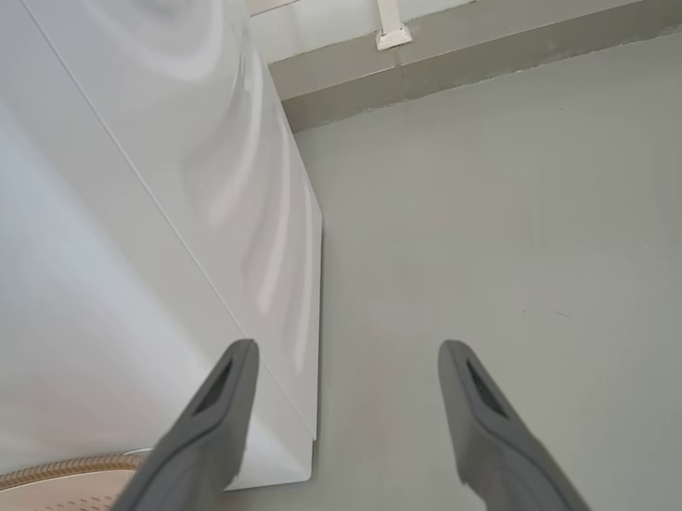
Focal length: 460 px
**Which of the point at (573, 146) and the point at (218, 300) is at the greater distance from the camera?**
the point at (573, 146)

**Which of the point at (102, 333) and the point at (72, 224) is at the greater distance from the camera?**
the point at (102, 333)

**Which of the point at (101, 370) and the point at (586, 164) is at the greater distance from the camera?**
the point at (586, 164)

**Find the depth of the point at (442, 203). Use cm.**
66.8 cm

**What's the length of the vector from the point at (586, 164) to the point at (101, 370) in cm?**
63.5 cm

